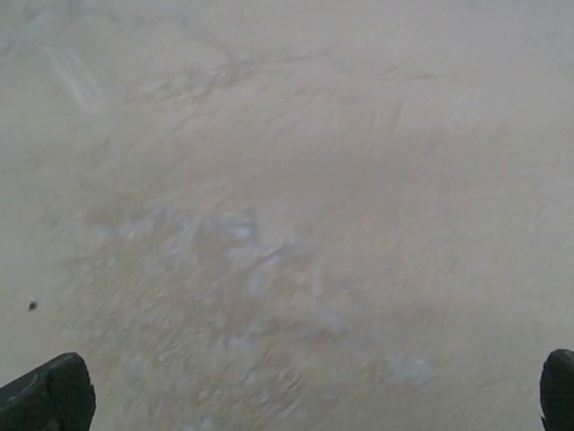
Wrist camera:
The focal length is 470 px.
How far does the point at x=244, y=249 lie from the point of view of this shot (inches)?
Approx. 6.8 inches.
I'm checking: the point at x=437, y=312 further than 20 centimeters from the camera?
No.
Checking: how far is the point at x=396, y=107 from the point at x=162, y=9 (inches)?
Approx. 6.7 inches.
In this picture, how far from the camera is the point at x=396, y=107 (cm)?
Approx. 20.1 centimeters.
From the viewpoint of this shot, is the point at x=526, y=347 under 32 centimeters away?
Yes.
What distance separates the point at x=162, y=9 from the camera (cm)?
Approx. 28.7 centimeters.
